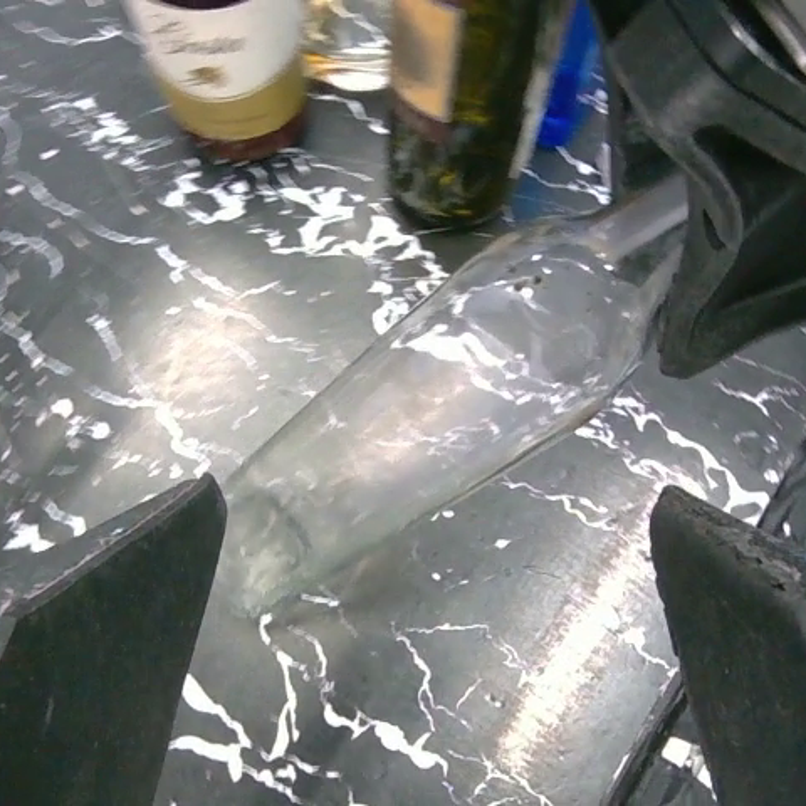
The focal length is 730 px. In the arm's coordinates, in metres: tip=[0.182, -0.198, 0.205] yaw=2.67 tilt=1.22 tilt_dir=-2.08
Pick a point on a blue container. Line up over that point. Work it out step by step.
Blue container: pixel (566, 109)
Where the gripper would land: (390, 591)
Offset right in the image ~ 0.089 m
Offset up in the image ~ 0.255 m
Image right, in the arm's axes = (cos(yaw), sin(yaw)) = (cos(2.67), sin(2.67)) = (-0.891, 0.454)
Image up, in the arm's axes = (-sin(yaw), cos(yaw)) = (-0.454, -0.891)
Move = offset right * image right + offset up * image up = 0.089 * (-0.891, 0.454) + 0.255 * (-0.454, -0.891) = (-0.195, -0.187) m
Target = tip + move = (0.182, -0.198) + (-0.195, -0.187) = (-0.013, -0.385) m
Distance to move = sqrt((-0.195)**2 + (-0.187)**2) = 0.270 m
Lined up already (within 0.02 m)? 0.270 >= 0.02, so no
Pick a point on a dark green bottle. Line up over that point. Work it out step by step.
Dark green bottle: pixel (472, 46)
Where the gripper would land: (390, 591)
Offset right in the image ~ 0.021 m
Offset up in the image ~ 0.187 m
Image right, in the arm's axes = (cos(yaw), sin(yaw)) = (cos(2.67), sin(2.67)) = (-0.891, 0.454)
Image up, in the arm's axes = (-sin(yaw), cos(yaw)) = (-0.454, -0.891)
Move = offset right * image right + offset up * image up = 0.021 * (-0.891, 0.454) + 0.187 * (-0.454, -0.891) = (-0.104, -0.157) m
Target = tip + move = (0.182, -0.198) + (-0.104, -0.157) = (0.078, -0.355) m
Distance to move = sqrt((-0.104)**2 + (-0.157)**2) = 0.188 m
Lined up already (within 0.02 m)? 0.188 >= 0.02, so no
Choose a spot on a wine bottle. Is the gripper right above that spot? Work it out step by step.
Wine bottle: pixel (220, 42)
Where the gripper would land: (390, 591)
Offset right in the image ~ -0.083 m
Offset up in the image ~ 0.223 m
Image right, in the arm's axes = (cos(yaw), sin(yaw)) = (cos(2.67), sin(2.67)) = (-0.891, 0.454)
Image up, in the arm's axes = (-sin(yaw), cos(yaw)) = (-0.454, -0.891)
Move = offset right * image right + offset up * image up = -0.083 * (-0.891, 0.454) + 0.223 * (-0.454, -0.891) = (-0.027, -0.236) m
Target = tip + move = (0.182, -0.198) + (-0.027, -0.236) = (0.155, -0.434) m
Distance to move = sqrt((-0.027)**2 + (-0.236)**2) = 0.238 m
Lined up (within 0.02 m)? 0.238 >= 0.02, so no
